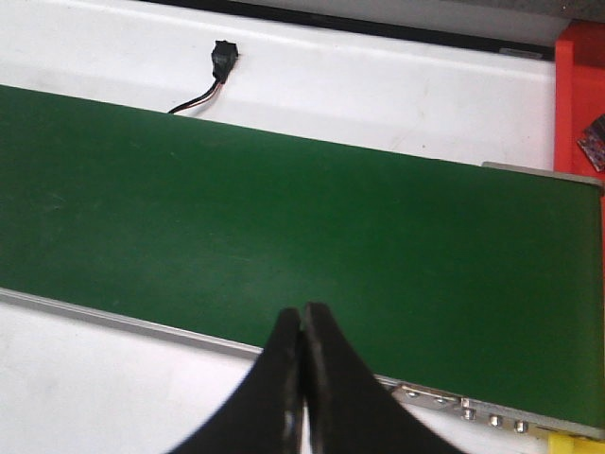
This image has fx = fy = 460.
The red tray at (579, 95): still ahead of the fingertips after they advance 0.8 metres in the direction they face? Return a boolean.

false

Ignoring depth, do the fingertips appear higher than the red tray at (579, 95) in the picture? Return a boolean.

false

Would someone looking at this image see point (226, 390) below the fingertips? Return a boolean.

true

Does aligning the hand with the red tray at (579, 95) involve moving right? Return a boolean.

true

